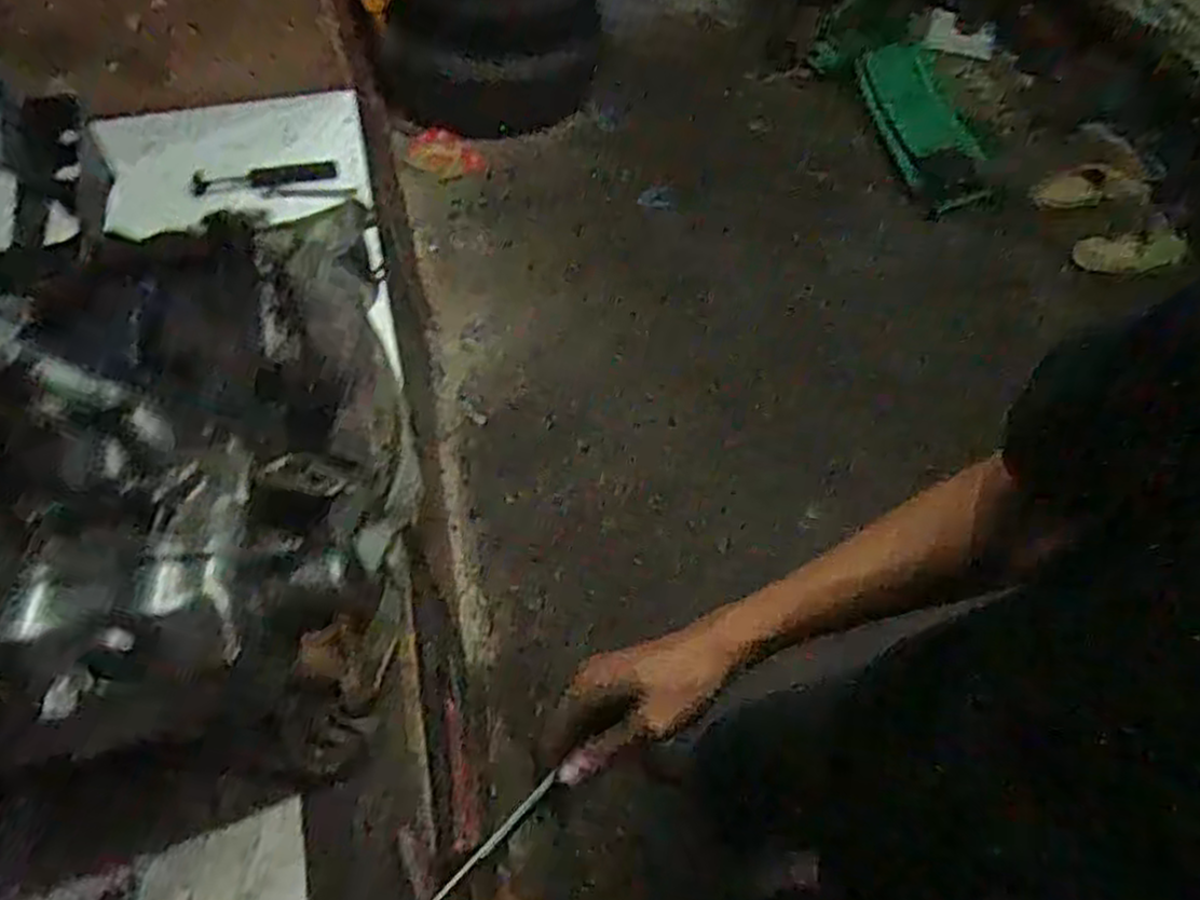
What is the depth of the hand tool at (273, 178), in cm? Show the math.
Opposite edges: (191, 184), (337, 172)
Physical size across the view ≈ 18.6 cm
Size in the image = √((337 - 191)² + (184 - 172)²) = 146 px
Focal length ≈ 820 px
Distance from the camera = focal length × physical size / size in the image = 820 × 18.6 / 146 = 104.5 cm
